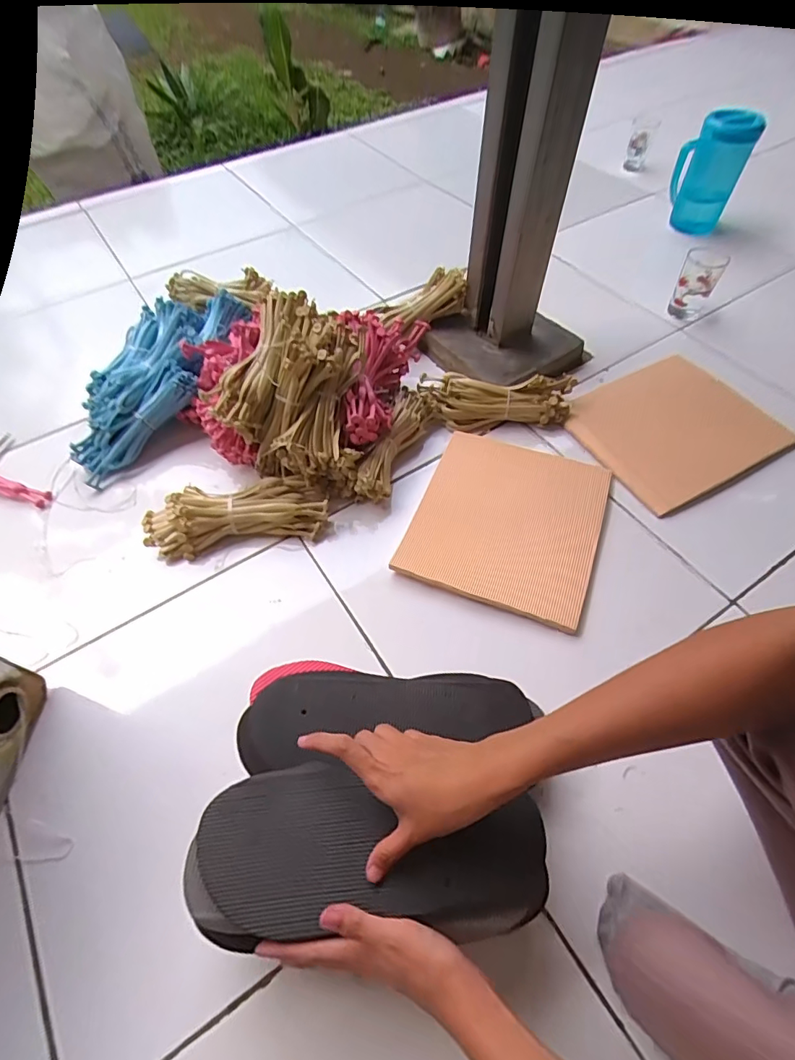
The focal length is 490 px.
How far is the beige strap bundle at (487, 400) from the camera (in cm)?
77.5
